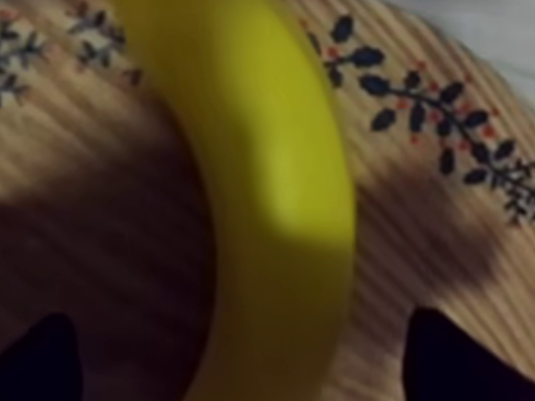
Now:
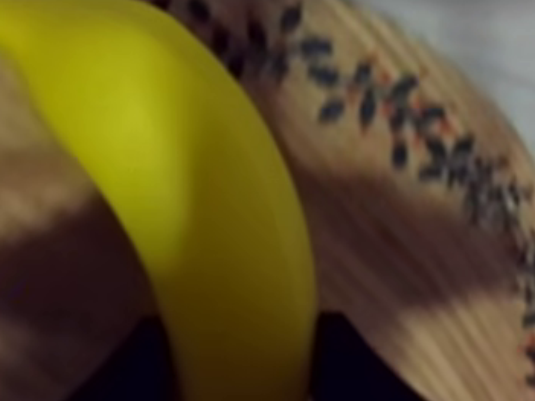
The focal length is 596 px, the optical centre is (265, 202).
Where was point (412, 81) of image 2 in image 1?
[458, 89]
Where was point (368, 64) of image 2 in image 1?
[417, 73]
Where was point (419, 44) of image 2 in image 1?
[462, 52]
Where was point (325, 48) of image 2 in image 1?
[376, 56]
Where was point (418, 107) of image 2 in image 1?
[463, 113]
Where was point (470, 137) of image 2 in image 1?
[511, 141]
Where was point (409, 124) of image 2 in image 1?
[455, 130]
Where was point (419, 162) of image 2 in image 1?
[465, 165]
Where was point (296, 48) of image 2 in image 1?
[349, 56]
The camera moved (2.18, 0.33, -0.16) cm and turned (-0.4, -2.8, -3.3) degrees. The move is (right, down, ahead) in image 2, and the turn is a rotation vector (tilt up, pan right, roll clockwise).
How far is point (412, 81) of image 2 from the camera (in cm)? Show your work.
Same point in image 1: (458, 89)
Lens distortion: too large to triangulate
Depth by eye: about 14.9 cm
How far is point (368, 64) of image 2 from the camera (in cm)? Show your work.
Same point in image 1: (417, 73)
Lens distortion: too large to triangulate
Depth by eye: about 14.7 cm
